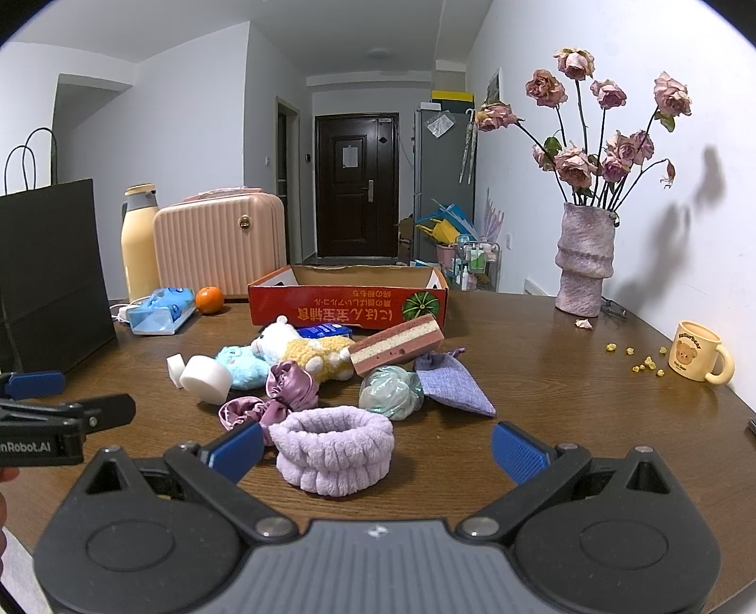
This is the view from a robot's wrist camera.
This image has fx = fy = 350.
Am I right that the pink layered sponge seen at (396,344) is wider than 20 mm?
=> Yes.
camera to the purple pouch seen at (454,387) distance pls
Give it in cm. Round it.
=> 35 cm.
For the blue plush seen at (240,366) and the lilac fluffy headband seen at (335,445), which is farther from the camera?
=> The blue plush.
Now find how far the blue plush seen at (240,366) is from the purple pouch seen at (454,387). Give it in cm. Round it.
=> 25 cm.
